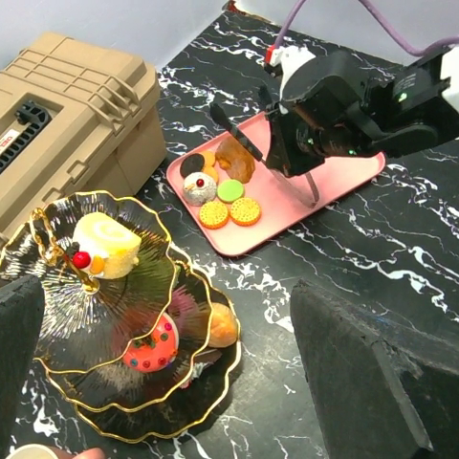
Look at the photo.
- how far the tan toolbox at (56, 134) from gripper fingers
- 42.9 cm.
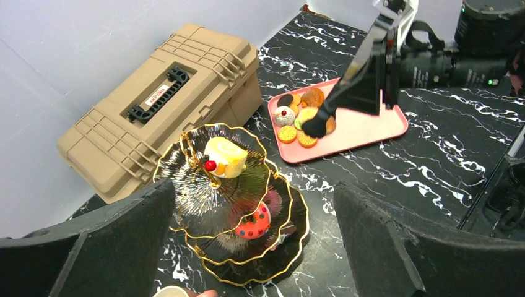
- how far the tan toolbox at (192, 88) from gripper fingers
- 43.3 cm.
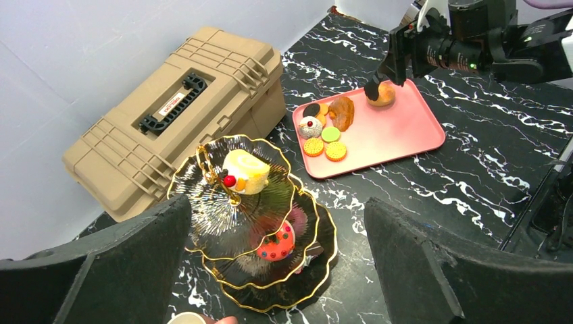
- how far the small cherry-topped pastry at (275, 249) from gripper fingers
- 29.7 cm.
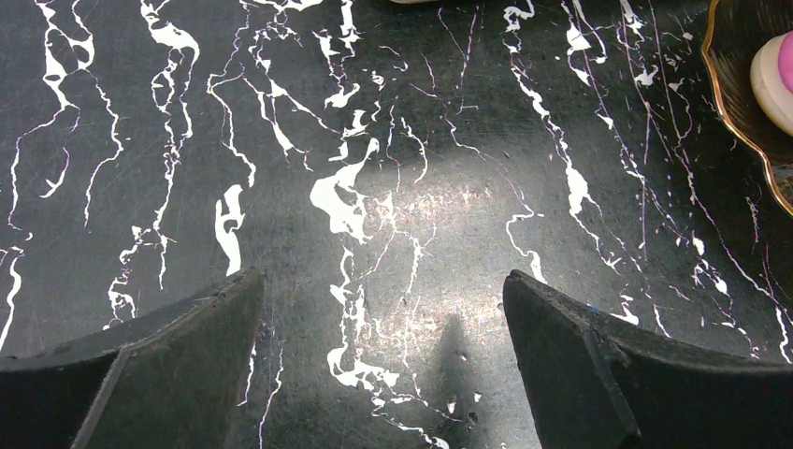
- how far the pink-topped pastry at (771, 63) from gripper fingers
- 25.0 cm.
